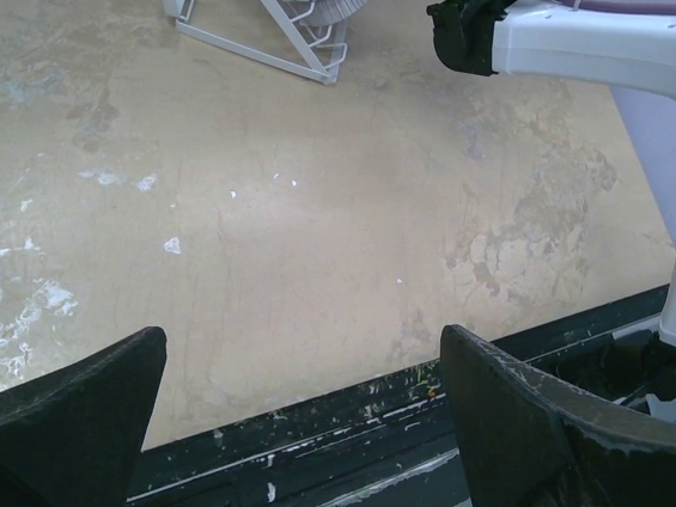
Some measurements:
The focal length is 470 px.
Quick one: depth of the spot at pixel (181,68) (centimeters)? The spot at pixel (181,68) has a depth from the camera of 51.1 cm.
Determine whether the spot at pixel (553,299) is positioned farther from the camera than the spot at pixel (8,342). Yes
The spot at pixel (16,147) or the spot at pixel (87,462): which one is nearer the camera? Of the spot at pixel (16,147) and the spot at pixel (87,462), the one in front from the camera's view is the spot at pixel (87,462).
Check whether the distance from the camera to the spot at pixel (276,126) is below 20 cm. No
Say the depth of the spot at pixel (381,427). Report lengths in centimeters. Looking through the camera, the spot at pixel (381,427) is about 48.7 cm away.
